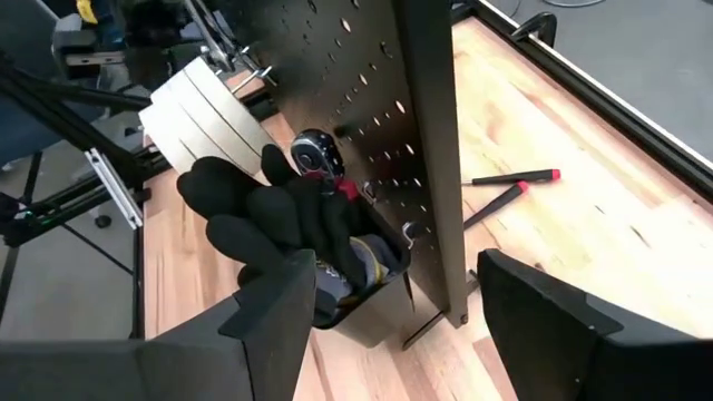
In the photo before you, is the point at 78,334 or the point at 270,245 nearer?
the point at 270,245

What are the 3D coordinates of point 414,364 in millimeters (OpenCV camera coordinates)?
(58, 182, 403)

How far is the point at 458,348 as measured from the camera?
40.1 cm

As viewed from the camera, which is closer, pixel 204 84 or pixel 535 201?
pixel 204 84

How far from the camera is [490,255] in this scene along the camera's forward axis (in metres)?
0.098

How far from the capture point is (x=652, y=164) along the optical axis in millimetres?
454

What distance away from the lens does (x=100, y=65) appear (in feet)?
1.215

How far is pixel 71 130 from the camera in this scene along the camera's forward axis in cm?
57.8

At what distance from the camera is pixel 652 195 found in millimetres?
433

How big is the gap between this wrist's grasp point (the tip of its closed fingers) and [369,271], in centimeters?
14.3

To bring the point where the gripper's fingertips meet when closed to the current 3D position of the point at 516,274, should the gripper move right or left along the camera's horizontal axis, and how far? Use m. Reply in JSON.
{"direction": "right", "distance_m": 0.025}

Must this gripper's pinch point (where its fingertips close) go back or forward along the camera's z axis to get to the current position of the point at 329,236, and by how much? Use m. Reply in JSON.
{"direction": "forward", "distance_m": 0.126}

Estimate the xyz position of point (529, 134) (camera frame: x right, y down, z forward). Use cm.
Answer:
(24.3, -10.0, 52.5)

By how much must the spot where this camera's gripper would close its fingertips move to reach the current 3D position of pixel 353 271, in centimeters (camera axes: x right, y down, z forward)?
(-1.7, 2.7, 13.2)

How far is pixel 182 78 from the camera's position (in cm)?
30.3

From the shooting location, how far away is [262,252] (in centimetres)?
20.9

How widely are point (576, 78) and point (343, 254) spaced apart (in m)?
0.510

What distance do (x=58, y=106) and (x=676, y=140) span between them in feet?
2.866

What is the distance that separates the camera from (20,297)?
1714 mm

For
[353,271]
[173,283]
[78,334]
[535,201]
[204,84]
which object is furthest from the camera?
[78,334]

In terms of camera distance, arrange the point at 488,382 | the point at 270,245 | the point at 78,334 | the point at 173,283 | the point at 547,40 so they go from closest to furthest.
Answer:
1. the point at 270,245
2. the point at 488,382
3. the point at 173,283
4. the point at 547,40
5. the point at 78,334

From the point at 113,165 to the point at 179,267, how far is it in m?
0.254

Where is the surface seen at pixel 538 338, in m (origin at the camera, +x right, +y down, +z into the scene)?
(0.036, 0.028, 0.074)

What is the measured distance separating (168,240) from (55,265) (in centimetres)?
169.8

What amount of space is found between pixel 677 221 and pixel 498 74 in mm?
336

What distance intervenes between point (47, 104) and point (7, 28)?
4.865 ft
